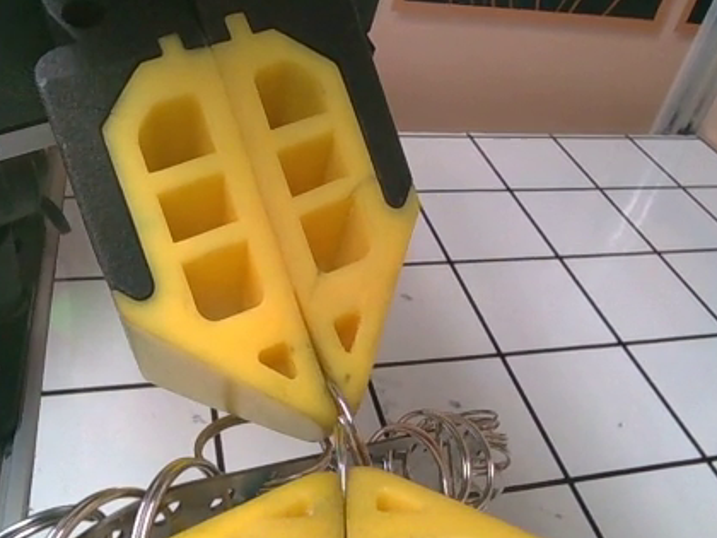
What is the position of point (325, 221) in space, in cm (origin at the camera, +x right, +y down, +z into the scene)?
(-0.5, -0.8, 10.9)

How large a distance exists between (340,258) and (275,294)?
0.77 inches

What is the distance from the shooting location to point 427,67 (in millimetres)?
738

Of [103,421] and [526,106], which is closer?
[103,421]

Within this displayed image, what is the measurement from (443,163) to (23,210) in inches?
16.40

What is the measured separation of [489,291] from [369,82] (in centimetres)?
42.9

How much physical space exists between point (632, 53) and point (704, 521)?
0.582 meters

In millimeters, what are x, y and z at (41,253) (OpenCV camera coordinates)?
(-226, -11, 470)

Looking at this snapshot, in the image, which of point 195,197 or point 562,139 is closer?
point 195,197

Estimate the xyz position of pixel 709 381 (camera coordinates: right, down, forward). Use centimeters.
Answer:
(24.9, 8.0, 48.9)

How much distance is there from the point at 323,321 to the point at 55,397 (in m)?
0.335

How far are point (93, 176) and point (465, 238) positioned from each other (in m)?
0.496

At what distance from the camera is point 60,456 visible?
357 mm

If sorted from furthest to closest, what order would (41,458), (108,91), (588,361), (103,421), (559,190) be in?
(559,190) → (588,361) → (103,421) → (41,458) → (108,91)

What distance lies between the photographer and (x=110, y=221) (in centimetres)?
9.5

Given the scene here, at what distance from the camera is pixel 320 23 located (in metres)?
0.110

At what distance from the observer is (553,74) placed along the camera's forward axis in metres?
0.788

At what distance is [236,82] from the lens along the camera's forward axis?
0.339 feet

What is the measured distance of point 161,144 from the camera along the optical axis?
105mm

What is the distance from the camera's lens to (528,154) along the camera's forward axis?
0.710m

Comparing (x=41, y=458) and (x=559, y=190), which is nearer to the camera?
(x=41, y=458)

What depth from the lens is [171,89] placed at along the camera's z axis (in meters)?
0.100

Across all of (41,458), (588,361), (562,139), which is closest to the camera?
(41,458)
